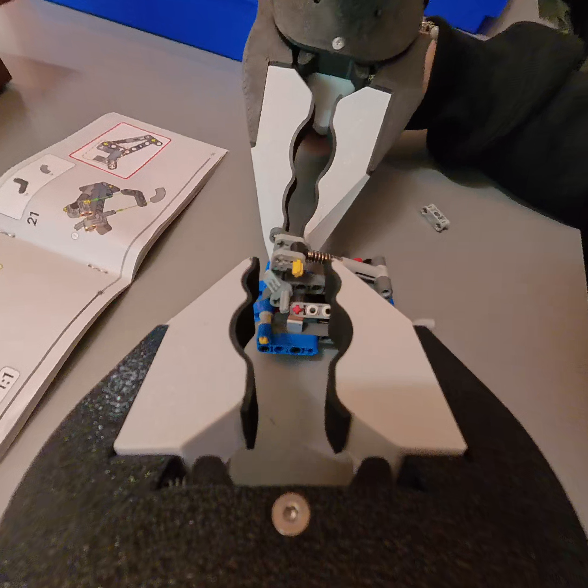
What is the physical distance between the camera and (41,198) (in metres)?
0.196

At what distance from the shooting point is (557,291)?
0.731 ft

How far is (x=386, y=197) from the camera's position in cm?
25.1

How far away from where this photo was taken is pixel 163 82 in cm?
29.1

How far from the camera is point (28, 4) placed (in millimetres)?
331

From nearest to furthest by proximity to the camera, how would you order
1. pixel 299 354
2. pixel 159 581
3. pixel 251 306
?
1. pixel 159 581
2. pixel 251 306
3. pixel 299 354

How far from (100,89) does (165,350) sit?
30.2cm

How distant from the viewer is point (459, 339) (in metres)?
0.197

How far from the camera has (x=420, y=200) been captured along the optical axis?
0.830 feet

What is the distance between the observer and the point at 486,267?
8.93 inches

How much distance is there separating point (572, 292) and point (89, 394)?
11.31 inches

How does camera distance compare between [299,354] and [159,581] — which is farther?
[299,354]

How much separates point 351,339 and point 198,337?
0.044 meters

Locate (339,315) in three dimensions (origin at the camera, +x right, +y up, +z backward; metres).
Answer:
(0.015, -0.007, -0.103)

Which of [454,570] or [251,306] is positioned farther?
[251,306]

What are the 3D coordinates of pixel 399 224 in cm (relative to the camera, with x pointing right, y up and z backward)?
(8.0, 5.2, -23.8)

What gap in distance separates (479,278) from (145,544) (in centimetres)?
23.6

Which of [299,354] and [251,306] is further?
[299,354]

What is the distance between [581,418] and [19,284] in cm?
32.3

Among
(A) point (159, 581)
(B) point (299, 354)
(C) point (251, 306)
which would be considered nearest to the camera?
(A) point (159, 581)

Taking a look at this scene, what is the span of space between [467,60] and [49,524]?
29.7 cm

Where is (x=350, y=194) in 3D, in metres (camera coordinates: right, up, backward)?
(0.030, 0.052, -0.167)

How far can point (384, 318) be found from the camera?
98mm
